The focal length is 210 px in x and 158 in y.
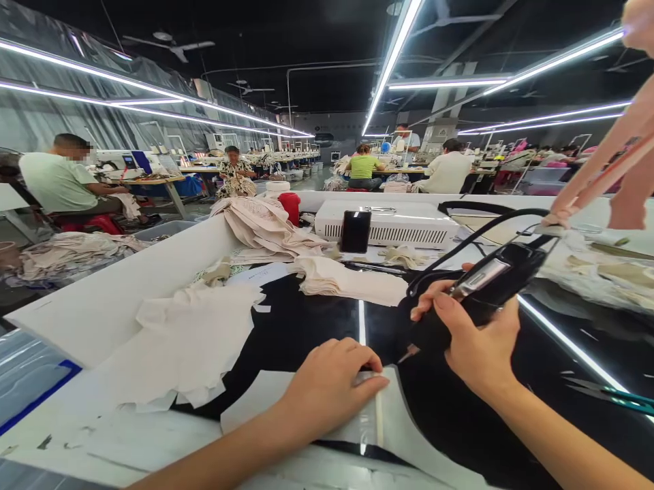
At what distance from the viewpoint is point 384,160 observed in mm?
3042

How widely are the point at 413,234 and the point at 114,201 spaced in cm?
255.3

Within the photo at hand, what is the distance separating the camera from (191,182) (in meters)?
2.386

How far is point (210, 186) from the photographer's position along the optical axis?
363.6cm

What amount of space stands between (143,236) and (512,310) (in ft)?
6.668

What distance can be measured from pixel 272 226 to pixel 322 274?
27.1cm

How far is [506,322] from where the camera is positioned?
20.2 cm

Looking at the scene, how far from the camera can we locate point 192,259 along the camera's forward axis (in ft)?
1.468

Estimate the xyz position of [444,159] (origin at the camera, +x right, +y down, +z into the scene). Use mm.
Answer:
(1315, -1274, 2495)

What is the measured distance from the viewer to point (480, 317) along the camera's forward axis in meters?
0.206

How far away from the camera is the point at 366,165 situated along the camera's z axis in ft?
9.237

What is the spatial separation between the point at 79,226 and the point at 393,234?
298.3 cm

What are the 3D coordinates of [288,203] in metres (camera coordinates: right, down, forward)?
(-0.130, -0.180, 0.688)

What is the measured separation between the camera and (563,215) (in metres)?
0.150

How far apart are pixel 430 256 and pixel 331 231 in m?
0.276

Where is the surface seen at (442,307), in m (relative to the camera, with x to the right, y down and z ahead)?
(0.100, 0.073, 0.194)

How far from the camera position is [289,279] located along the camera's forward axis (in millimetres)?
459
